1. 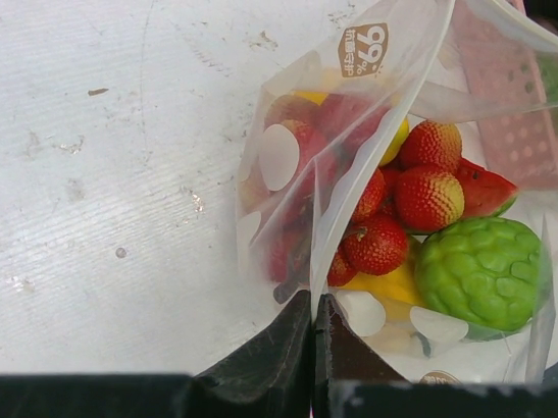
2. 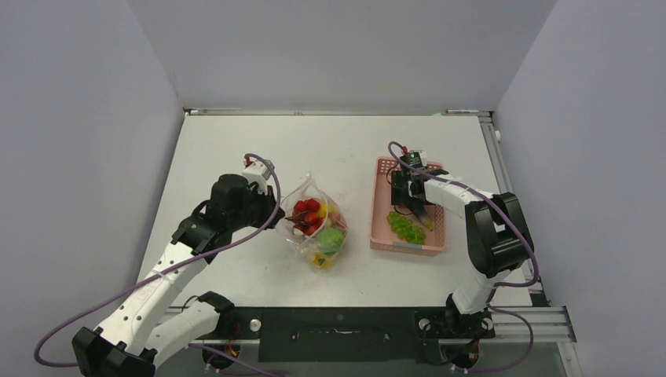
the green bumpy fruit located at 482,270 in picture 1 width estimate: 71 mm
